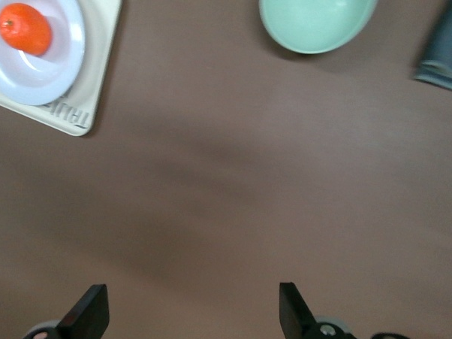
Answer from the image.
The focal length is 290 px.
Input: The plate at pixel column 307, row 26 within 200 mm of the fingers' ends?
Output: no
